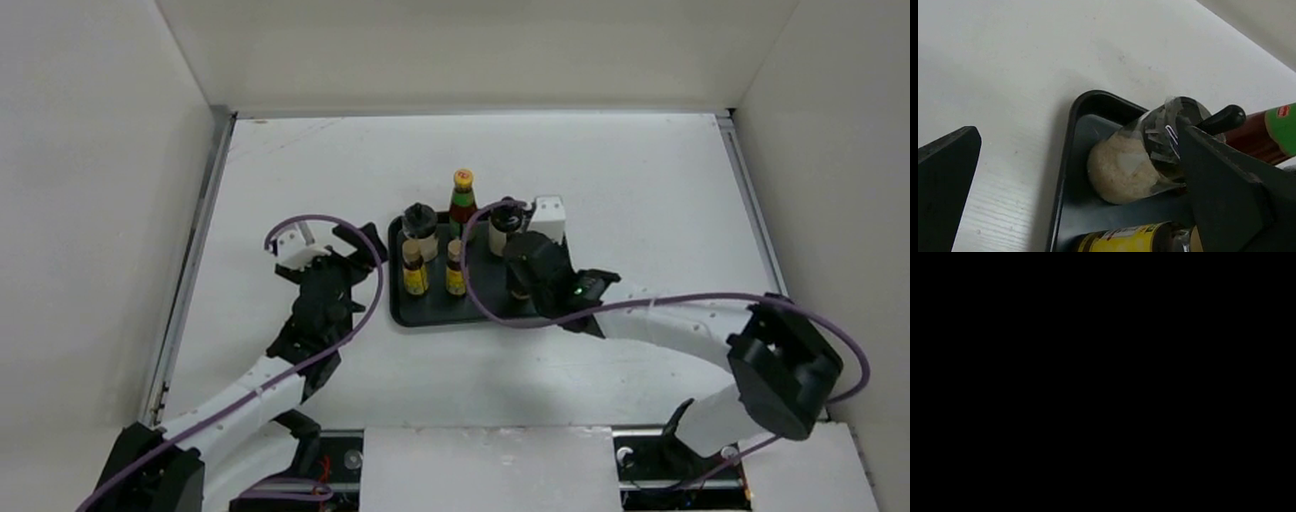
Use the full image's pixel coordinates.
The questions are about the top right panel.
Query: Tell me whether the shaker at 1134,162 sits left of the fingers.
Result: no
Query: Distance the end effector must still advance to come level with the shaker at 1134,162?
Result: 0.045 m
